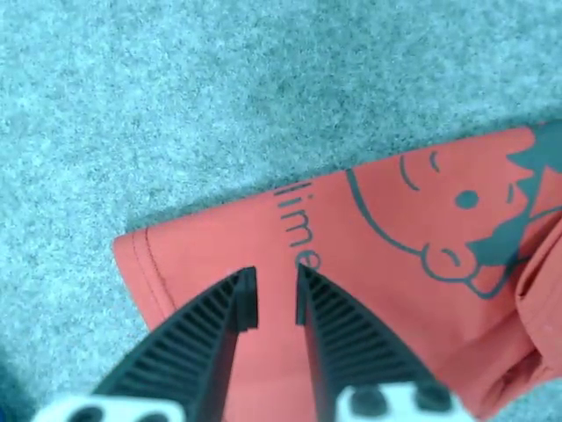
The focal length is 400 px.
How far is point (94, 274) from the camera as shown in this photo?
200mm

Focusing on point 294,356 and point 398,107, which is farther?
point 294,356

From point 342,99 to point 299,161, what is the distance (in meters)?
0.035

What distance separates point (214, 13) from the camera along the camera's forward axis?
180 mm

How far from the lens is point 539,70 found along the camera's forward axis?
184 mm

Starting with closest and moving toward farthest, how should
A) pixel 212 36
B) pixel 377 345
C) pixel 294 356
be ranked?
1. pixel 377 345
2. pixel 212 36
3. pixel 294 356

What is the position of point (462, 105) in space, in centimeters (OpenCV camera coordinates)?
(8.6, -5.0, 18.6)

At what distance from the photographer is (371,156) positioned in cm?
19.1

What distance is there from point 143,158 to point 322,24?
0.342 ft

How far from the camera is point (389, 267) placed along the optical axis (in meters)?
0.198

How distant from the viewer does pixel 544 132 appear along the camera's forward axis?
18.3cm

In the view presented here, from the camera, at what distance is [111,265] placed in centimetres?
19.9

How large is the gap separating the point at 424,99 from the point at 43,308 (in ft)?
0.704

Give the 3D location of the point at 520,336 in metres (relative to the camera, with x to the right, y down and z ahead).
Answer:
(0.124, 0.064, 0.205)

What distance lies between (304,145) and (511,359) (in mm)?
155

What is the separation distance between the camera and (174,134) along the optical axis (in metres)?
0.189

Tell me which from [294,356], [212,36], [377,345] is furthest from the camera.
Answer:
[294,356]

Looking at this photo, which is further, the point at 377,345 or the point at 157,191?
the point at 157,191

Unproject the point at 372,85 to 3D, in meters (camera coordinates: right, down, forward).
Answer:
(0.043, -0.059, 0.185)

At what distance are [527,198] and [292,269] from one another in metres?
0.117

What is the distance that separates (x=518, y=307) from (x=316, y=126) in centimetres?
13.6

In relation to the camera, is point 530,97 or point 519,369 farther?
point 519,369

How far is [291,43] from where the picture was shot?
0.597 ft
